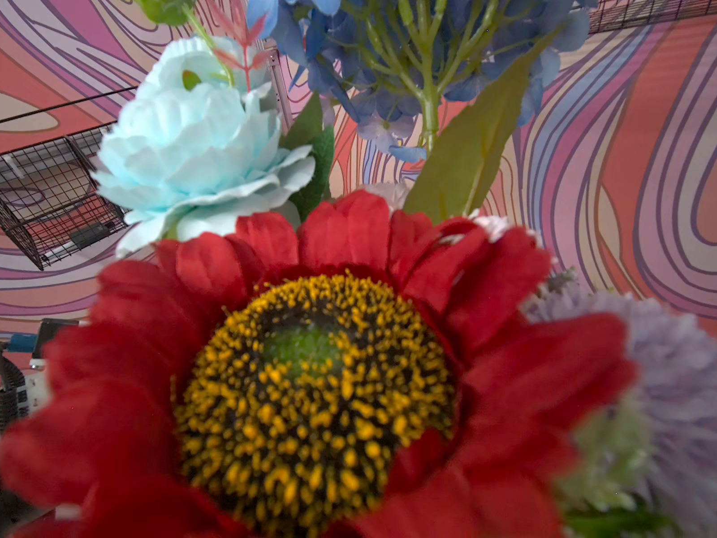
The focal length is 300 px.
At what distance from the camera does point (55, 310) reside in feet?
1.633

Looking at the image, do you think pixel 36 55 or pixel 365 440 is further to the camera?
pixel 36 55

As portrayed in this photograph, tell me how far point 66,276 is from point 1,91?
0.280 m

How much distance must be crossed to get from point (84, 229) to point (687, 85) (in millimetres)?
785

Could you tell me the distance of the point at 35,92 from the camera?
0.416 metres

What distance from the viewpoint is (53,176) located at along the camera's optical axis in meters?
0.437

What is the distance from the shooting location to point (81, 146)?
0.449 metres

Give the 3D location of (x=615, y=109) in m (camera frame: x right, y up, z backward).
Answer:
(0.311, 0.182, -0.400)

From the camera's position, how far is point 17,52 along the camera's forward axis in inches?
15.49

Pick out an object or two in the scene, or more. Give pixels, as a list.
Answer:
- lilac bloom (700, 396)

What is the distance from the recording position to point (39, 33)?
1.335ft

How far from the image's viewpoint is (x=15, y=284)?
449 mm

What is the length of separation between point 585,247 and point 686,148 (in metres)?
0.148

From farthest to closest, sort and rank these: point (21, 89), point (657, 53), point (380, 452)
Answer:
1. point (21, 89)
2. point (657, 53)
3. point (380, 452)

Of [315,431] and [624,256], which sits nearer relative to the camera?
[315,431]

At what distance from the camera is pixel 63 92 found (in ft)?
1.443

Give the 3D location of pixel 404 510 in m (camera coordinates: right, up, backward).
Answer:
(0.007, -0.036, -0.048)

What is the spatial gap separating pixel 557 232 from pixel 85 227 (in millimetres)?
736
